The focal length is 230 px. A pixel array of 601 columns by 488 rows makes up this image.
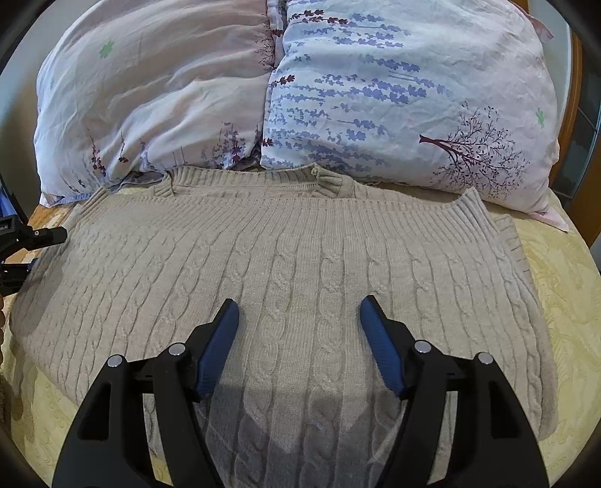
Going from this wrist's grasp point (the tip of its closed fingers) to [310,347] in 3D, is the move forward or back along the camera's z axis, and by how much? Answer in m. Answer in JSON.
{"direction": "back", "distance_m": 0.031}

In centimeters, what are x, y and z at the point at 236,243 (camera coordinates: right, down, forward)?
(-4.3, -0.1, 14.9)

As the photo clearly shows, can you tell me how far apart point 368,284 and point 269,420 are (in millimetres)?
85

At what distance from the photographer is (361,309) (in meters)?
0.107

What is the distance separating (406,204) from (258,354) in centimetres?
17.1

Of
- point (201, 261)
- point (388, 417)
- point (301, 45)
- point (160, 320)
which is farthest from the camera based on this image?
point (301, 45)

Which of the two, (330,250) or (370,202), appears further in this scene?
(370,202)

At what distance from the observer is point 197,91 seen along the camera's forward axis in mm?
190

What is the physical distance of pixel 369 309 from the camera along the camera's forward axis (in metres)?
0.101

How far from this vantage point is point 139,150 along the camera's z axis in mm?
211

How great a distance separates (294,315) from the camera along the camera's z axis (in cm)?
11.0

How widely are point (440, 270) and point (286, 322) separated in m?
0.098

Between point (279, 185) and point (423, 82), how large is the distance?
17.0 cm

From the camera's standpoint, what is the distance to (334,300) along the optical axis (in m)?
0.116

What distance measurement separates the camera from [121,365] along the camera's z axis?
55 mm

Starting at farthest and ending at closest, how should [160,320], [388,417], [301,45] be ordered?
[301,45] > [160,320] > [388,417]

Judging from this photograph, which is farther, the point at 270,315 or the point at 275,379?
the point at 270,315

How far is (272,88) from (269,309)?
217 millimetres

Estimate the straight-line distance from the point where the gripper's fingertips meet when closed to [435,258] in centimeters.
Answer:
9.1

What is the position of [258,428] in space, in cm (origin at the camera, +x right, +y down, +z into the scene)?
(-1.7, 7.4, 7.1)

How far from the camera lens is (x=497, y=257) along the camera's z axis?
12.8cm

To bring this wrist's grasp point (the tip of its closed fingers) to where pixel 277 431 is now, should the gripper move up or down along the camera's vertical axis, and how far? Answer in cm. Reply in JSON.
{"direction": "down", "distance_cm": 3.9}

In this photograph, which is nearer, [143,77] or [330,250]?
[330,250]

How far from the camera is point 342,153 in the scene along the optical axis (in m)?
0.192

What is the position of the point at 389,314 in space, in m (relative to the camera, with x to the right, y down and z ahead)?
(0.045, 0.036, 0.108)

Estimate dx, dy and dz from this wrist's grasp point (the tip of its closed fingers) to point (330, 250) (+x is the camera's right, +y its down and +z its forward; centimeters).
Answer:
(1.7, -3.3, 1.3)

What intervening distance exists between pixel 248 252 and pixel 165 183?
6.66 inches
